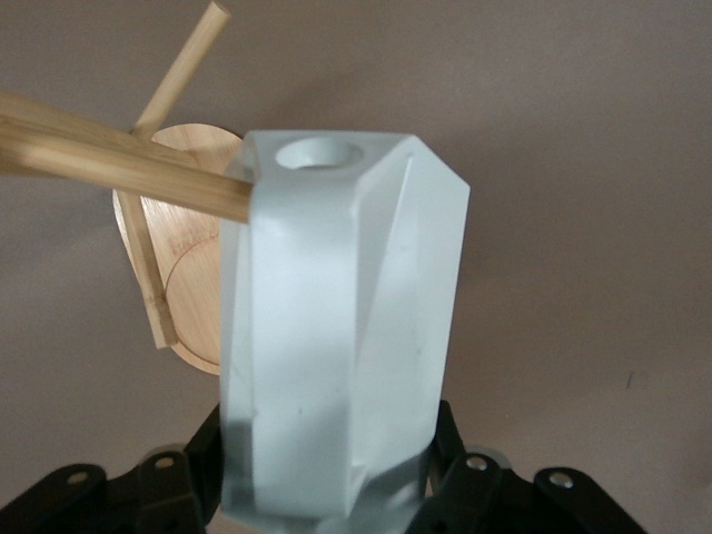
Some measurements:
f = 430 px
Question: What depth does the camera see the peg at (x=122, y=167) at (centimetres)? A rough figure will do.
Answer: 10 cm

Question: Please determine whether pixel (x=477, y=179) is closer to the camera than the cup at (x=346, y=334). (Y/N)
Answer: N

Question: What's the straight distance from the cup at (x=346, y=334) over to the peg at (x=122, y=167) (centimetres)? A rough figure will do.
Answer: 7 cm

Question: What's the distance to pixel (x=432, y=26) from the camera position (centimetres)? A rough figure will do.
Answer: 37 cm

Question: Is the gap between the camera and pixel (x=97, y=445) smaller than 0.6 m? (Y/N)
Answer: Y

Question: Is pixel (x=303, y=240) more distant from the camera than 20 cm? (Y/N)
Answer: N

